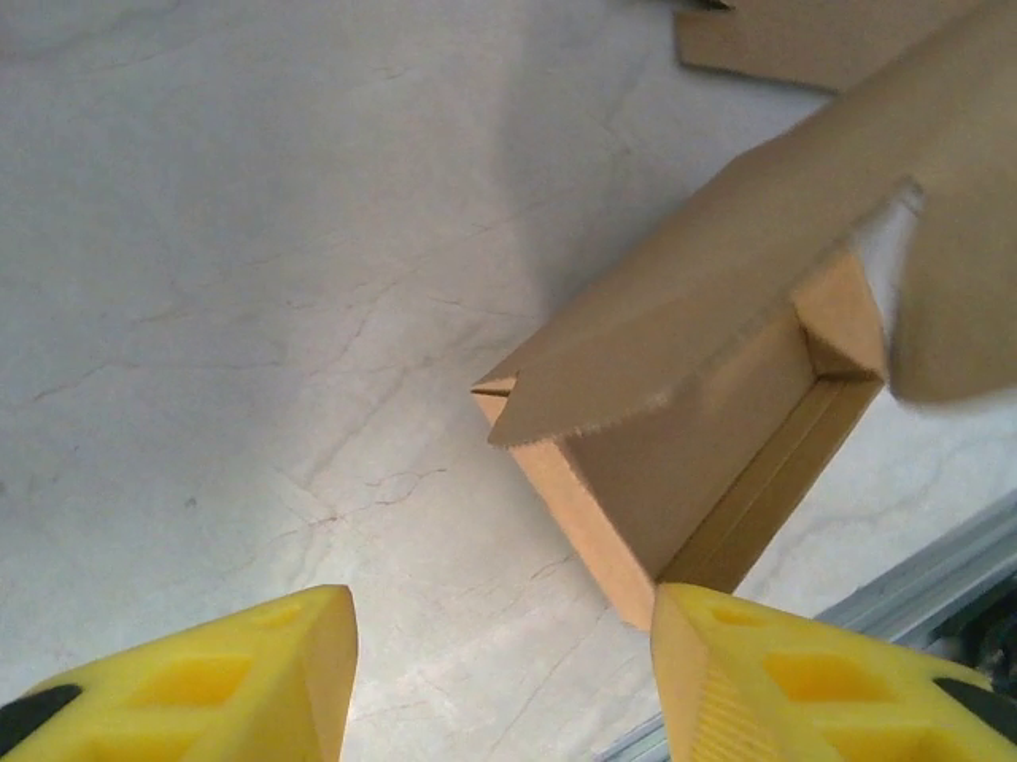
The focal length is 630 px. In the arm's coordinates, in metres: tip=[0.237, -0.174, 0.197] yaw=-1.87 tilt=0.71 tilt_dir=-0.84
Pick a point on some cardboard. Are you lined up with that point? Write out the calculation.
Cardboard: at (820, 43)
Where the gripper would land if it went straight down: (324, 526)
Offset right in the picture ≈ 0.286 m
Offset up in the picture ≈ 0.285 m
Picture right, in the arm's axes = (cos(yaw), sin(yaw)) = (cos(-1.87), sin(-1.87)) = (-0.295, -0.956)
Picture up, in the arm's axes = (-sin(yaw), cos(yaw)) = (0.956, -0.295)
Move = offset right * picture right + offset up * picture up = 0.286 * (-0.295, -0.956) + 0.285 * (0.956, -0.295) = (0.188, -0.357) m
Goal = tip + move = (0.237, -0.174) + (0.188, -0.357) = (0.425, -0.531) m
Distance to move = sqrt(0.188^2 + (-0.357)^2) = 0.403 m
Lined up (within 0.02 m)? 0.403 >= 0.02, so no
